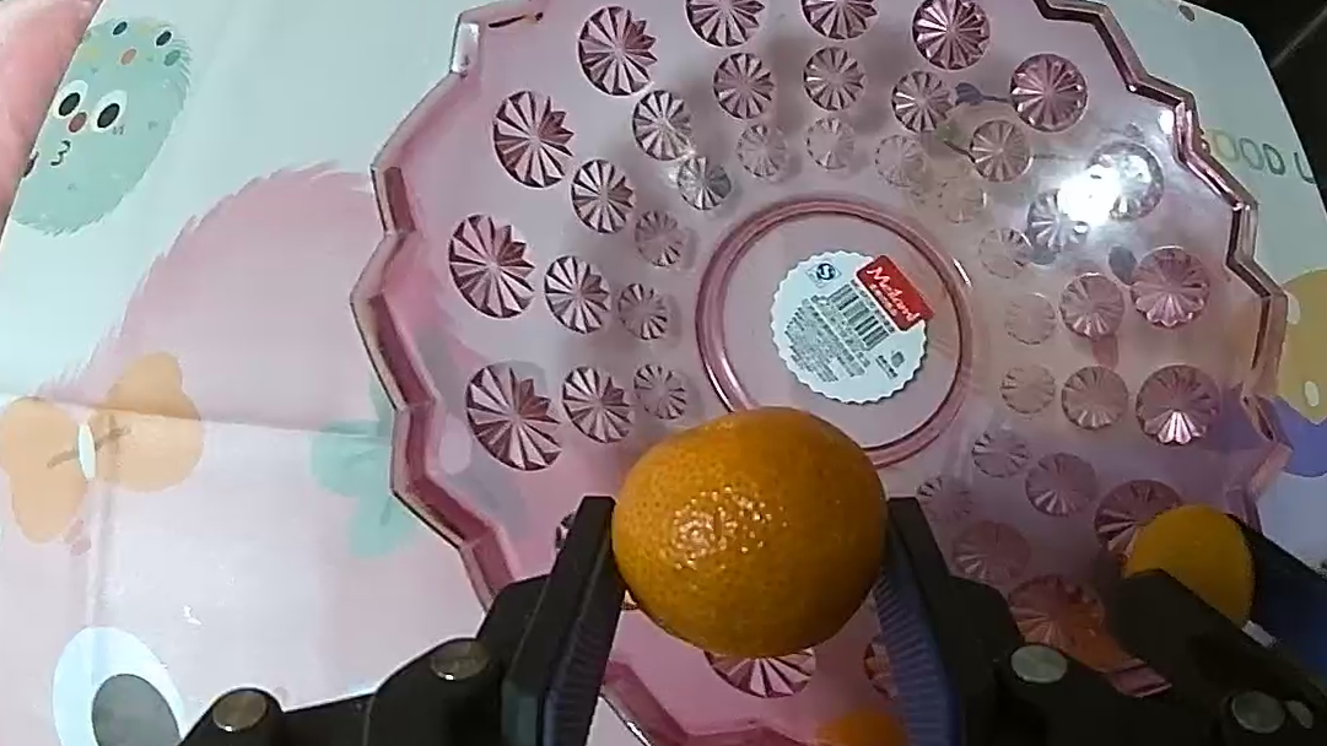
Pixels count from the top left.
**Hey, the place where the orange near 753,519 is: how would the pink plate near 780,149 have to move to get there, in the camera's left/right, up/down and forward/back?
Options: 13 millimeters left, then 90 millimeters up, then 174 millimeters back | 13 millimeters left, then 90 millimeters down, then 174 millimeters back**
13 millimeters left, then 90 millimeters down, then 174 millimeters back

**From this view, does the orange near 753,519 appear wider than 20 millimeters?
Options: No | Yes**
Yes

